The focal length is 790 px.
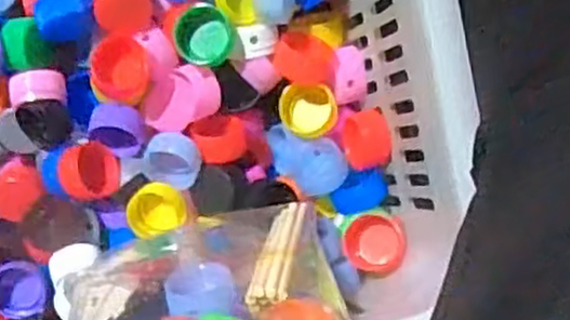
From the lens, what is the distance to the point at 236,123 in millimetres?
478

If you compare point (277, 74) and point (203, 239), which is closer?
point (203, 239)

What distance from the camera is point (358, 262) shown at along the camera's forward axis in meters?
0.46

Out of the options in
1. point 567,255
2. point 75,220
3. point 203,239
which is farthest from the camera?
point 75,220

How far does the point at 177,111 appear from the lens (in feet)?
1.47

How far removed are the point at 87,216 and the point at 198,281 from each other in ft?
0.39

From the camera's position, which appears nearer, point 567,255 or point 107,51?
point 567,255

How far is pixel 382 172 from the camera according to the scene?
0.46 metres

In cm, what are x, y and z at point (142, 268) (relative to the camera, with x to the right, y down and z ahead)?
(-7.4, 5.6, 40.3)

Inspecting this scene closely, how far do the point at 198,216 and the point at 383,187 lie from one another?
10.8cm

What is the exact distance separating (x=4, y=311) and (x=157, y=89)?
0.16 meters

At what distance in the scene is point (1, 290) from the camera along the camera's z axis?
44.4 cm

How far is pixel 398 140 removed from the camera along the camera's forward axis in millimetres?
452

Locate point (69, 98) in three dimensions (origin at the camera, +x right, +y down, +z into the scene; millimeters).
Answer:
(-125, -36, 454)

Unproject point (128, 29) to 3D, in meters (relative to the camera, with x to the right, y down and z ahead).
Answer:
(-0.087, -0.072, 0.439)

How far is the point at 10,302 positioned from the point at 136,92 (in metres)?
0.14

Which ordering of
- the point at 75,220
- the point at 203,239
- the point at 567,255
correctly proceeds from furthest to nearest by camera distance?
the point at 75,220 → the point at 203,239 → the point at 567,255

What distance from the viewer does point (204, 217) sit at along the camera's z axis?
0.46 meters

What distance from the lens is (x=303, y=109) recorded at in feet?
1.56

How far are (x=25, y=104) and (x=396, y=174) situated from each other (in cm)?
21.3

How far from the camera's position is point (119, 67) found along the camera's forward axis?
44.1 centimetres

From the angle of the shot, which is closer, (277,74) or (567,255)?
(567,255)

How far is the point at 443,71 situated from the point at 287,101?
0.12m
